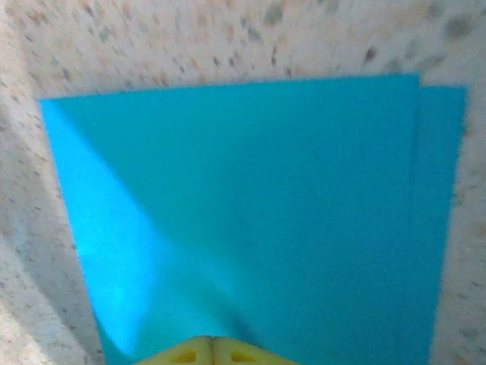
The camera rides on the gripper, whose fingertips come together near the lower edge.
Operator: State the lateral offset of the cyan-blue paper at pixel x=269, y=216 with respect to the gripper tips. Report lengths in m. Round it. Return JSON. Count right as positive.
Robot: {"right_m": 0.01}
